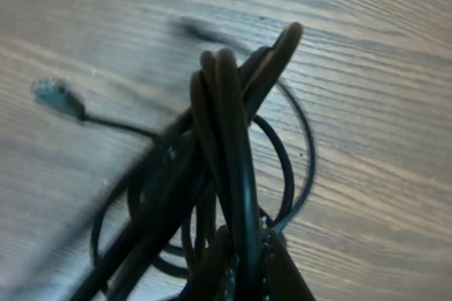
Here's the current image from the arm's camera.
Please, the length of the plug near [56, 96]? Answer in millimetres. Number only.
43
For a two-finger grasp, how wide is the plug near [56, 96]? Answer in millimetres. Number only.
21
